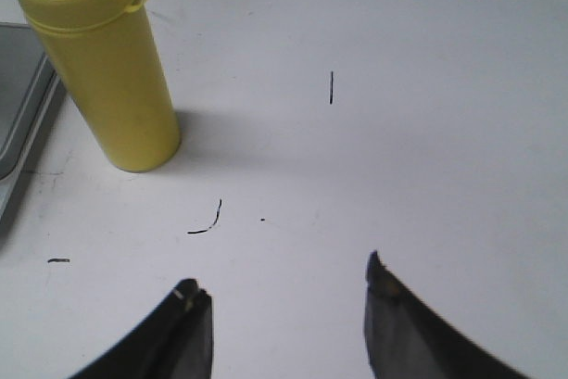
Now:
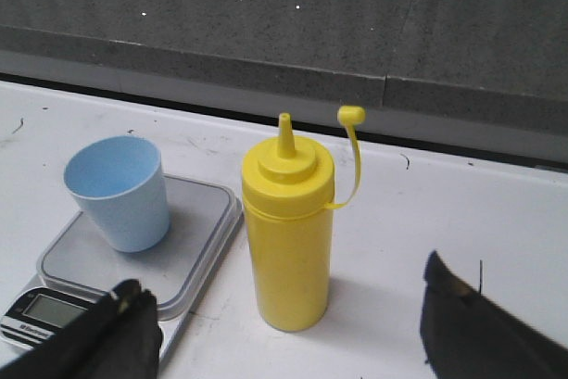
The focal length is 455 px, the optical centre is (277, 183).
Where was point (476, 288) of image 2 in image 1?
[328, 98]
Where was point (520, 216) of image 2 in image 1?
[369, 21]
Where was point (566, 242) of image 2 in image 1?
[411, 41]
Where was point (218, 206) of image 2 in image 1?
[33, 50]
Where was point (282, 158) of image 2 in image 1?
out of view
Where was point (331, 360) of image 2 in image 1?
[189, 190]
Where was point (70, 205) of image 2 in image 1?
out of view
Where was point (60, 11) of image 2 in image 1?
out of view
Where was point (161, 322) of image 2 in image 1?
out of view
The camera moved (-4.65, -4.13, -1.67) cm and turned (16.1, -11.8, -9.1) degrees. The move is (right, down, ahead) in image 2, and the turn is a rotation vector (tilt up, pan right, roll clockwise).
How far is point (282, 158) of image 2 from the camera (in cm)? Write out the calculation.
Match in image 1: out of view, so can't triangulate
Estimated depth ≈ 28.5 cm
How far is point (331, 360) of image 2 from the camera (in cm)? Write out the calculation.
Match in image 1: (189, 190)
Lens distortion: small
Without the rotation = (189, 190) rotated by (-16.1, 11.8, 9.1) degrees = (272, 313)
Disparity in x = 272 − 331 = -59 px
Pixels from centre = 272 − 277 = -5 px
Depth = (focal length × move right − pixels from centre × move ahead) / disparity = (455 × (-4.65) − (-5) × (-1.67)) / (-59) = (-2115.75 − 8.35) / (-59) = -2124.1 / (-59) = 36.0 cm
